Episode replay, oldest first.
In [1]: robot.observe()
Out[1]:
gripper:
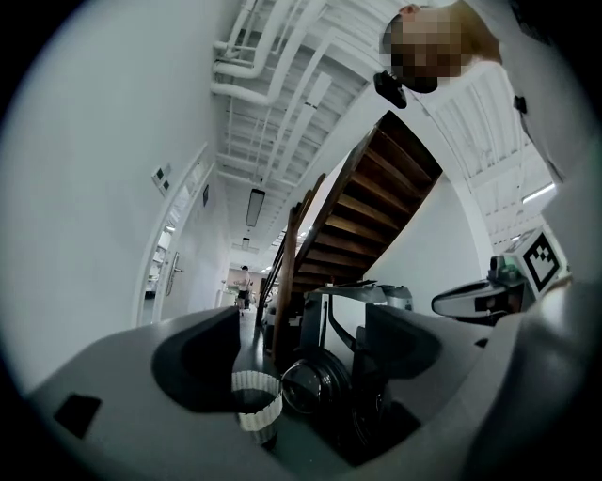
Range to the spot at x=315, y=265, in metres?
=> 2.11 m, roughly.
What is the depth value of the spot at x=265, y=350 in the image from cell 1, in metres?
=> Roughly 1.82 m.
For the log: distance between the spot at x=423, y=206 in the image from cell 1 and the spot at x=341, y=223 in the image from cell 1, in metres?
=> The distance is about 1.21 m.
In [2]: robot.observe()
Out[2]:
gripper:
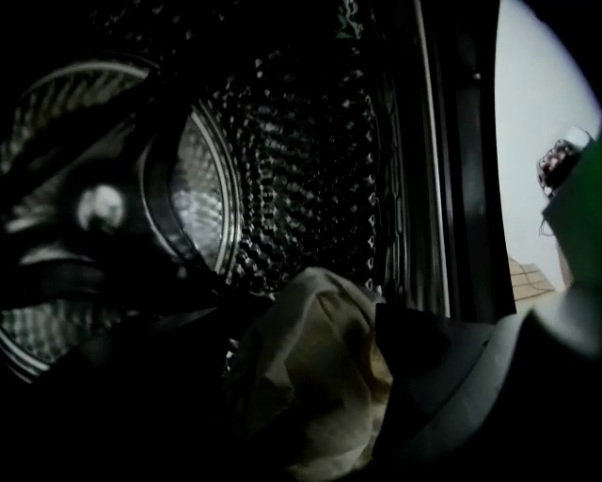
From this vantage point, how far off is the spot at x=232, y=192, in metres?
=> 0.29 m from the camera.
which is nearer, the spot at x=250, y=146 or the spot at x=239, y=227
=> The spot at x=250, y=146 is in front.
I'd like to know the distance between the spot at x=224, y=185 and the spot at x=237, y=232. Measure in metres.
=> 0.11 m or so.
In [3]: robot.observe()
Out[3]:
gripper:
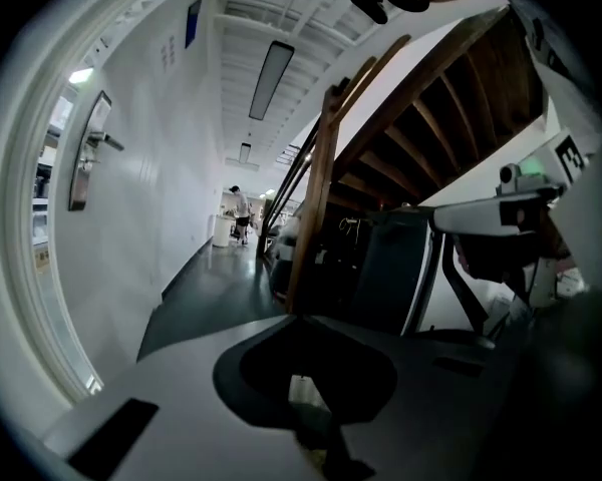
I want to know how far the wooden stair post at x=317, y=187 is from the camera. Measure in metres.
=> Depth: 1.25 m.
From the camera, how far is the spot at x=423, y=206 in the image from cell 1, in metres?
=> Looks like 1.56 m.
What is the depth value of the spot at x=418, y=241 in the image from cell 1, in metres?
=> Looks like 1.57 m.
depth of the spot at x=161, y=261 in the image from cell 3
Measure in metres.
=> It's 0.97 m away.
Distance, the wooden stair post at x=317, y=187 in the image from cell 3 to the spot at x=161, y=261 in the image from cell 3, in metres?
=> Estimated: 1.47 m.
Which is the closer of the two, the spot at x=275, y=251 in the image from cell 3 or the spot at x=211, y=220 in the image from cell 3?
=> The spot at x=275, y=251 in the image from cell 3 is closer.
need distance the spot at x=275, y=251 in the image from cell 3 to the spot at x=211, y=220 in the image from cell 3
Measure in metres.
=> 2.63 m
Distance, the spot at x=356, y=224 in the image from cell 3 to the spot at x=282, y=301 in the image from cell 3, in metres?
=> Close to 1.14 m.
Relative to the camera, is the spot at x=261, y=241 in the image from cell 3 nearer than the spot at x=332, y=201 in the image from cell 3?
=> No.
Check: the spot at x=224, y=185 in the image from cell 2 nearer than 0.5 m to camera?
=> Yes.
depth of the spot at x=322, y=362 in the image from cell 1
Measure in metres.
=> 0.59 m from the camera.
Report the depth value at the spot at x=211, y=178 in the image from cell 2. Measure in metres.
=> I'd estimate 0.25 m.
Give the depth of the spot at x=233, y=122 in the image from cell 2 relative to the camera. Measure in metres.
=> I'd say 0.21 m.
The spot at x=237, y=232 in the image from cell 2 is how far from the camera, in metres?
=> Looks like 0.31 m.
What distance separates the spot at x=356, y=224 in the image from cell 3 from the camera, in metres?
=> 1.51 m from the camera.
